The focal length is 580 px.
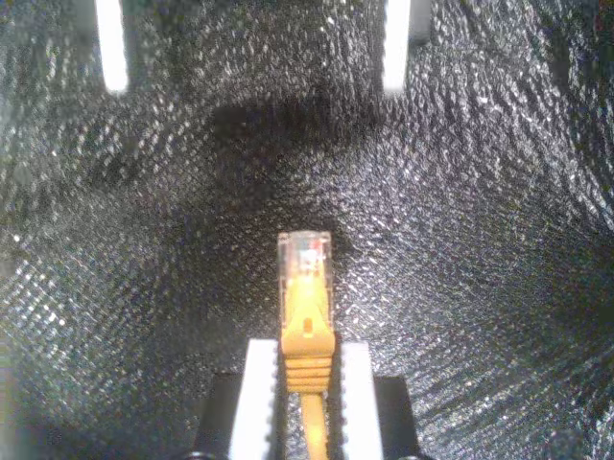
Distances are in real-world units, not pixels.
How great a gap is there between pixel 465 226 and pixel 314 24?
19.9 centimetres

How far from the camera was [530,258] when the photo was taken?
460 millimetres

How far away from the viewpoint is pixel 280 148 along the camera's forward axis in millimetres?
460

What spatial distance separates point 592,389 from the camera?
454mm

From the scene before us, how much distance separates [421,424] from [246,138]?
260mm

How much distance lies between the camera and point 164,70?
18.13 inches

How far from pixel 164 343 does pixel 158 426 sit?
0.06 metres

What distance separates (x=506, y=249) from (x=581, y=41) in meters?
0.17

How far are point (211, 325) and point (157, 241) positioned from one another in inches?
3.08

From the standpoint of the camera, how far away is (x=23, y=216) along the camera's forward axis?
462mm

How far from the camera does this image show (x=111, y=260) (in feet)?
1.51

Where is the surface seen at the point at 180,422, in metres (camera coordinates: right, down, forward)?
(-0.103, 0.150, 0.453)

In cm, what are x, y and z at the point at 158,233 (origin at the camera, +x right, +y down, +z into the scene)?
(-12.2, 0.4, 45.8)

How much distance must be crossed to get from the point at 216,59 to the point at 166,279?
177 millimetres

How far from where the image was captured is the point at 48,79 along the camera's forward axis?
463 mm

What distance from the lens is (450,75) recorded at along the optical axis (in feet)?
1.51

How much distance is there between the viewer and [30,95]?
0.46 metres

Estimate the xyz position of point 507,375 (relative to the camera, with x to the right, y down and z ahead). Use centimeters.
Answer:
(15.0, 11.4, 45.5)
